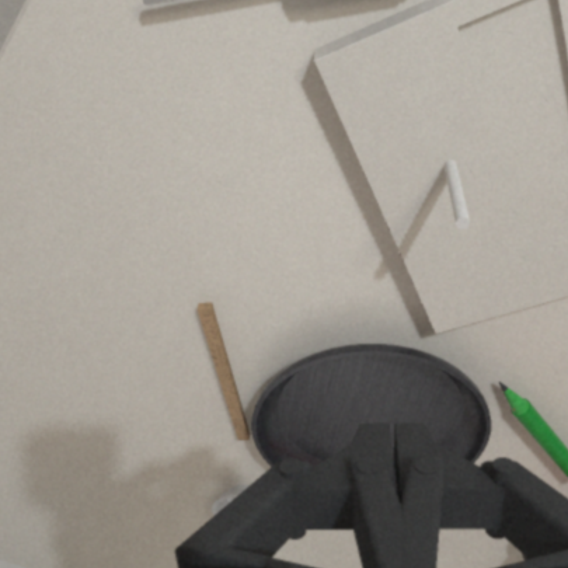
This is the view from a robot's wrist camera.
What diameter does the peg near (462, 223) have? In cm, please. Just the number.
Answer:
0.6
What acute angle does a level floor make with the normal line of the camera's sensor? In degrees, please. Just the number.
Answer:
50
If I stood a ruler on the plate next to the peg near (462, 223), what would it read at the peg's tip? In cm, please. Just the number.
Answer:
4.8
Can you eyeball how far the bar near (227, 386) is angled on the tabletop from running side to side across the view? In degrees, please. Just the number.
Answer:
82
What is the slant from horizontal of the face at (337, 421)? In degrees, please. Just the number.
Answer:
0
